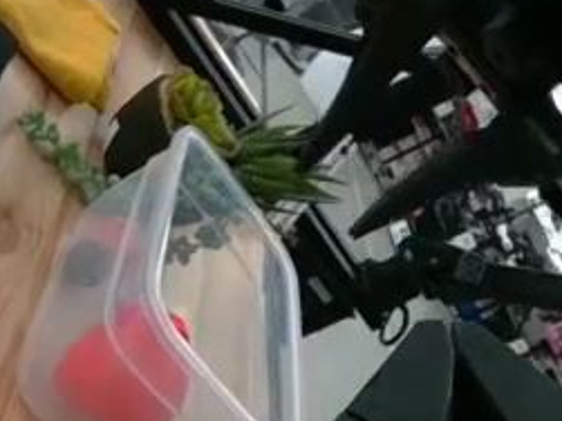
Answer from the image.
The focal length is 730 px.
Given the spot at pixel (410, 12) and the spot at pixel (242, 88), the farther one from the lens is the spot at pixel (242, 88).
The depth of the spot at pixel (558, 166) is 11.1 in.
As far as I can tell, the spot at pixel (540, 115) is 11.1 in from the camera.
Comparing the spot at pixel (54, 249) and the spot at pixel (148, 126), the smaller distance from the camera belongs to the spot at pixel (54, 249).
The distance between the lens and the spot at pixel (90, 328) is 12.5 in.
The real-world distance between the spot at pixel (558, 166) and the spot at pixel (148, 126) is approximately 11.0 in.
